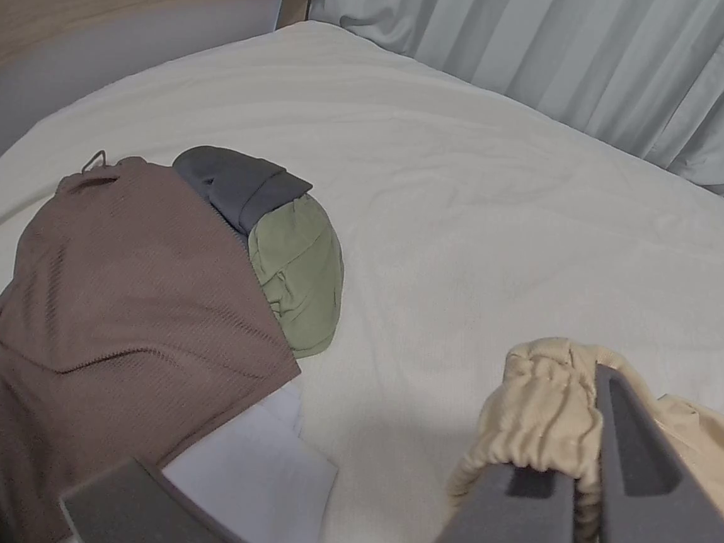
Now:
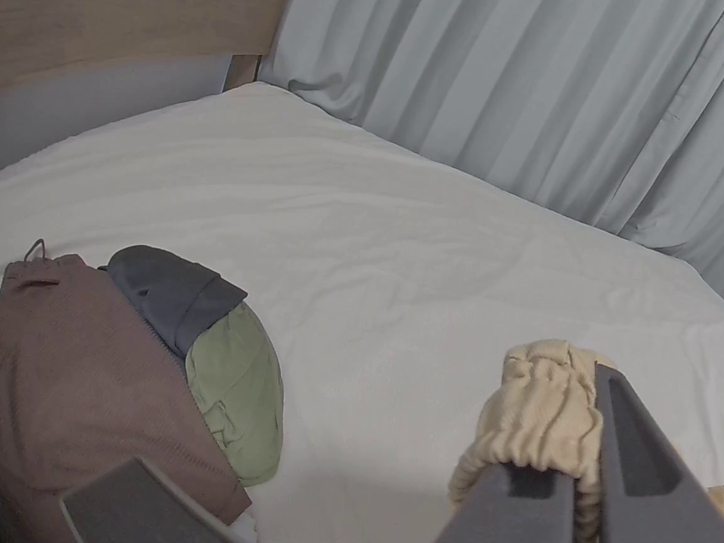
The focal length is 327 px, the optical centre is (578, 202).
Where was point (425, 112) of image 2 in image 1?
[476, 42]
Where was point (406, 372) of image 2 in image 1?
[463, 261]
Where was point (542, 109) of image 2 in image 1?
[593, 38]
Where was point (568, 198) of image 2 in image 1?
[619, 129]
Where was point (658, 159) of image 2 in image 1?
[710, 93]
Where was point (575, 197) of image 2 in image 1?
[626, 128]
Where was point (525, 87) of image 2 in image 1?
[576, 16]
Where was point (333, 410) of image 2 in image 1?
[390, 289]
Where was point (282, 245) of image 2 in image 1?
[345, 151]
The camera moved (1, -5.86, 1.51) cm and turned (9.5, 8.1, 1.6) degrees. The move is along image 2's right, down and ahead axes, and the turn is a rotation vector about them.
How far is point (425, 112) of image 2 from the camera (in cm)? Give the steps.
Match in image 1: (476, 42)
Lens distortion: too large to triangulate
Depth ≈ 101.3 cm
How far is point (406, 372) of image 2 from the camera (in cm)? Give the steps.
Match in image 1: (463, 261)
Lens distortion: too large to triangulate
Depth ≈ 31.6 cm
